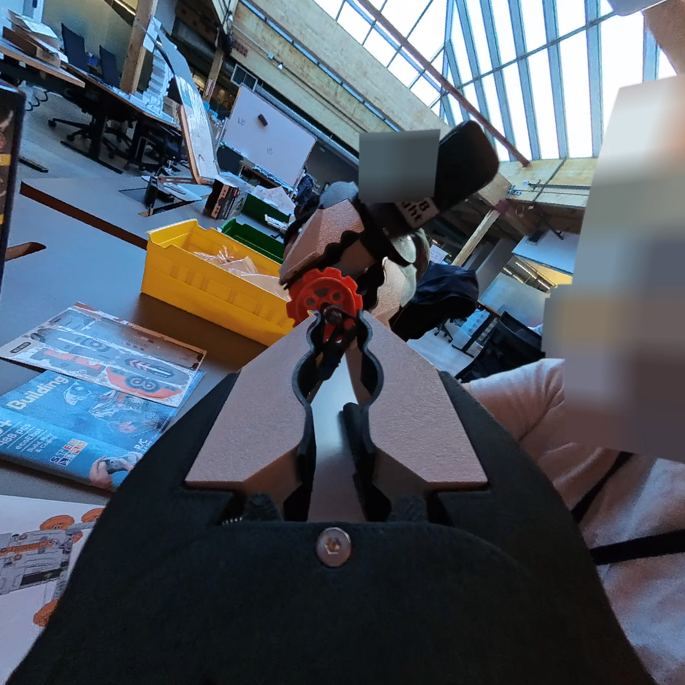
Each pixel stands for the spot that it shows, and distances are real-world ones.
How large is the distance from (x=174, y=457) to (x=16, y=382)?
0.323m

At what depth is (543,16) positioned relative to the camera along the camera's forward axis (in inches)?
183.39

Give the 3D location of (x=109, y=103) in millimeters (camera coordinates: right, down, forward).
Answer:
(-2594, -2667, 3272)

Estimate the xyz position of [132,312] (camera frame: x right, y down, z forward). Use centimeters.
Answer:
(-30.5, -4.4, 42.8)

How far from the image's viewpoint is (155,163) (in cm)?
432.5

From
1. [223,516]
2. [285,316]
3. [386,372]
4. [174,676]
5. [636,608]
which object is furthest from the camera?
[285,316]

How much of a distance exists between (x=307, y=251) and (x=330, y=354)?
0.186 ft

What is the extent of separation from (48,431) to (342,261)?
10.99 inches

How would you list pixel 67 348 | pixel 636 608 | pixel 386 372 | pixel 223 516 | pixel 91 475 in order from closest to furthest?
pixel 223 516 → pixel 386 372 → pixel 91 475 → pixel 636 608 → pixel 67 348

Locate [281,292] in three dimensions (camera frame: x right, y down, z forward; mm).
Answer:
(-122, -102, 588)

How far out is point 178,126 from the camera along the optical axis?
3.982m

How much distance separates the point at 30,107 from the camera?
3.374 meters

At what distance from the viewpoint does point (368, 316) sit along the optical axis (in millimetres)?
125

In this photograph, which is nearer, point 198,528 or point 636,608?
point 198,528

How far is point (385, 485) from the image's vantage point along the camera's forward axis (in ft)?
0.235

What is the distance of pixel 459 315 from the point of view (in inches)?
50.32

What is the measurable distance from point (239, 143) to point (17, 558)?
4.009 m

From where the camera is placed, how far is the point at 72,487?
227mm

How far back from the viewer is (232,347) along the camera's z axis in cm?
49.0

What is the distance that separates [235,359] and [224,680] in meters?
0.457

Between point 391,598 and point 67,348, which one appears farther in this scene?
point 67,348

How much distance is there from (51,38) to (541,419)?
11.242 ft

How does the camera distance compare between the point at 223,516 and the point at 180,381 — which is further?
the point at 180,381
